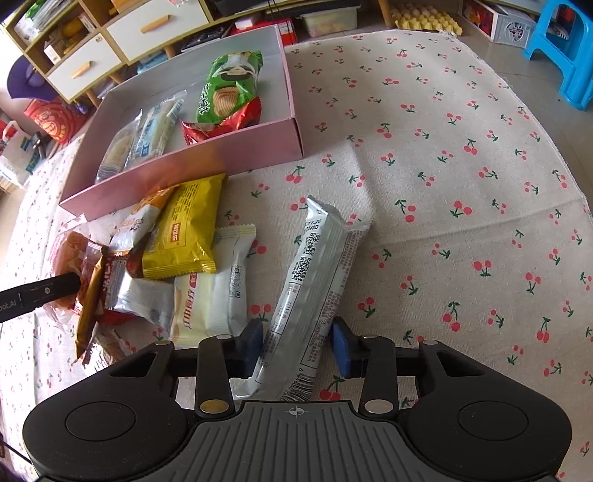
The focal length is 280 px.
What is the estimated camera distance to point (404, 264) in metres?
0.168

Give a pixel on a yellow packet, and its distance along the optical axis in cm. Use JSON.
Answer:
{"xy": [183, 227], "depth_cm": 17.9}

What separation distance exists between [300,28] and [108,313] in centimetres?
110.6

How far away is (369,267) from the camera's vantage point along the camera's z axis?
17.2 cm

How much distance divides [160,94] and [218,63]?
134 millimetres

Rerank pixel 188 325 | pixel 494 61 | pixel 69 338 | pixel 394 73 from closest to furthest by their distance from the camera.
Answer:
pixel 188 325
pixel 69 338
pixel 394 73
pixel 494 61

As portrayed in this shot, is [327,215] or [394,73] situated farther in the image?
[394,73]

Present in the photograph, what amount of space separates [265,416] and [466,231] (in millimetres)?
175

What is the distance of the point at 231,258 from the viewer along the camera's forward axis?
180 millimetres

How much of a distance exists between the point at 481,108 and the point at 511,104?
4.0 centimetres

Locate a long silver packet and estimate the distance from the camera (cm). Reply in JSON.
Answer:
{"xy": [318, 261], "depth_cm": 15.0}

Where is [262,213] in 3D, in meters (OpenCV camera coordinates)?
(-0.025, -0.020, 0.206)

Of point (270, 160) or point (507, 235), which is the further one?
point (270, 160)

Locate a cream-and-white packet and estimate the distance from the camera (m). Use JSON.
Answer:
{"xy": [214, 291], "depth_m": 0.172}

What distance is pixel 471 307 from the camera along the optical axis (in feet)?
0.483

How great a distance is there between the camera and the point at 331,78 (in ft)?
0.837

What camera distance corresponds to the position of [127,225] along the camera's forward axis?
0.625ft

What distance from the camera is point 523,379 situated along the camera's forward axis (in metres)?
0.119

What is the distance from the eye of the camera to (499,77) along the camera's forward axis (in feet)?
0.682

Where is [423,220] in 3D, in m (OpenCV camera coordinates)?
(0.086, -0.015, 0.177)
